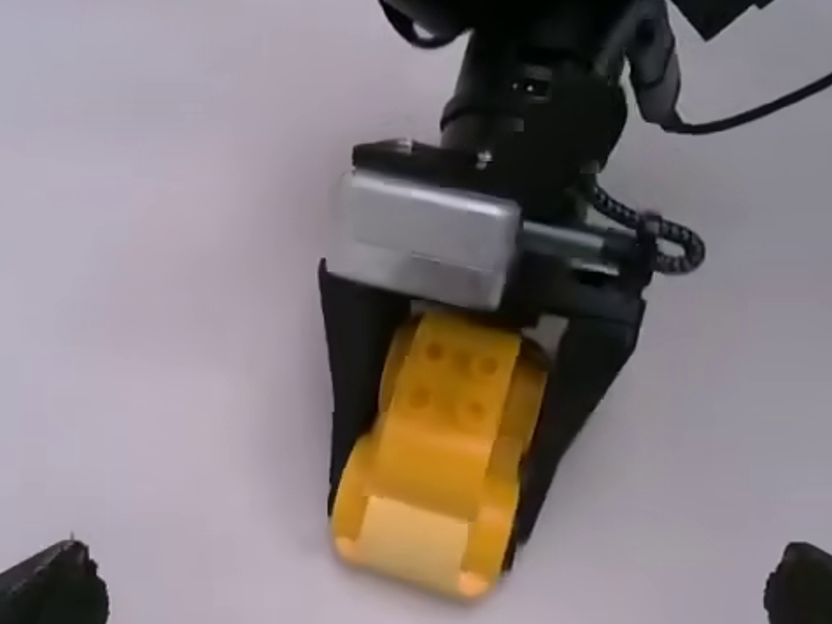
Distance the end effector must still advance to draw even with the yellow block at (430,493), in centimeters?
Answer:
9.7 cm in the pointing direction.
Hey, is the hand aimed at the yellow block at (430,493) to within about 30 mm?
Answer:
nope
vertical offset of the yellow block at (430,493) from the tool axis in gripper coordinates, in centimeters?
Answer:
Move the gripper 6.4 cm down.
